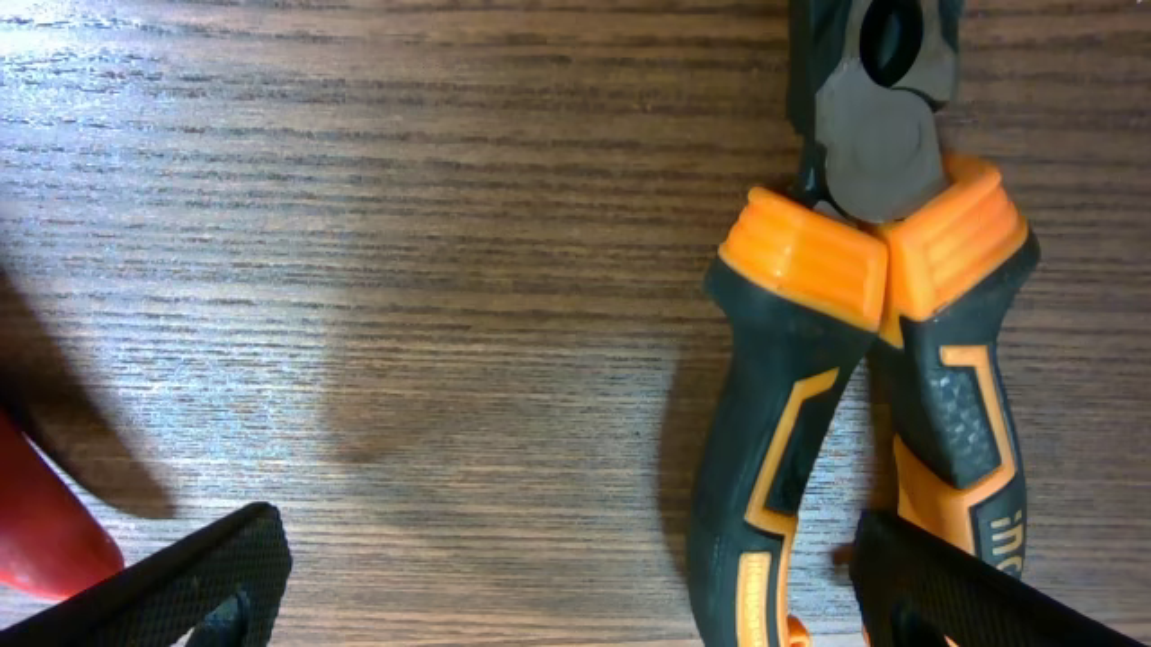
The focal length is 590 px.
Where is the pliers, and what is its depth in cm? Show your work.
Position in the image: (873, 266)
Endpoints: (729, 318), (997, 331)
Size in the image = √((997 − 729)² + (331 − 318)²) = 268 px
True size ≈ 3.5 cm
Depth = focal length × true size / size in the image = 590 × 3.5 / 268 = 7.7 cm
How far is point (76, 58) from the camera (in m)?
0.077
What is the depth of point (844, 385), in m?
0.082
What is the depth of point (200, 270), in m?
0.090
